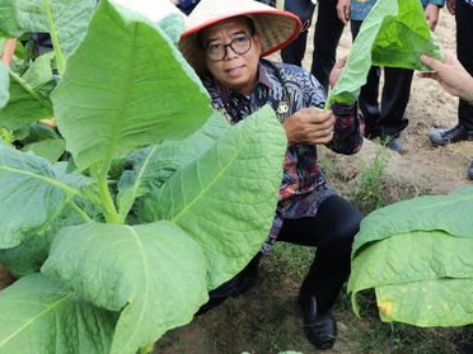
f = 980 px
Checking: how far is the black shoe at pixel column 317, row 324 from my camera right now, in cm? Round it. 320cm.
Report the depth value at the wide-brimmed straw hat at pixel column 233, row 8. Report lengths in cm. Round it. 283cm.
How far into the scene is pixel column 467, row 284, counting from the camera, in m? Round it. 2.29m.
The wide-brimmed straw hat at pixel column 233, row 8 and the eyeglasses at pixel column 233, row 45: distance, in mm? 121mm.
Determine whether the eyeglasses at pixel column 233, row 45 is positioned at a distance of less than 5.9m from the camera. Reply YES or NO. YES.
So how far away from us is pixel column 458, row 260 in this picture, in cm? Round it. 230cm.
